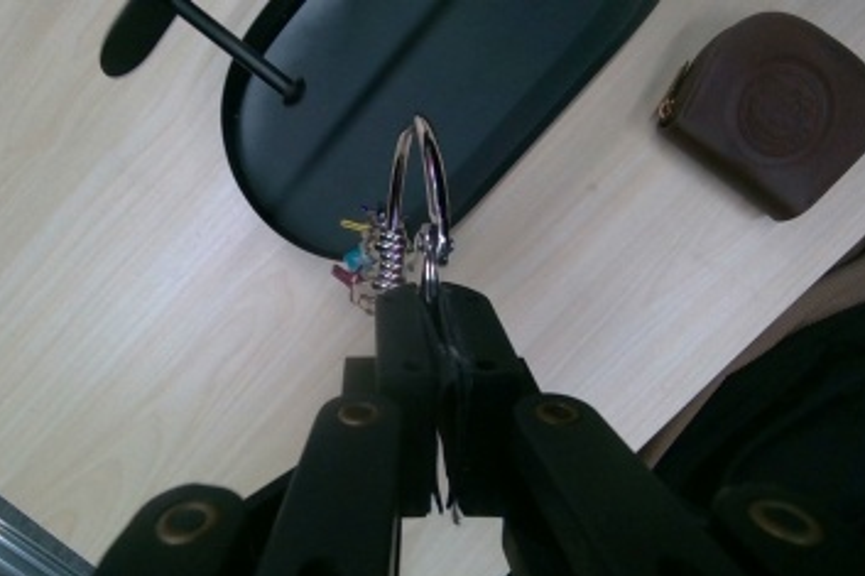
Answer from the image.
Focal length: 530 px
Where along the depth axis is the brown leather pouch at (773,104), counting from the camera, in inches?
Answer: 11.6 inches.
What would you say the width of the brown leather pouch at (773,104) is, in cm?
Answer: 10.9 centimeters.
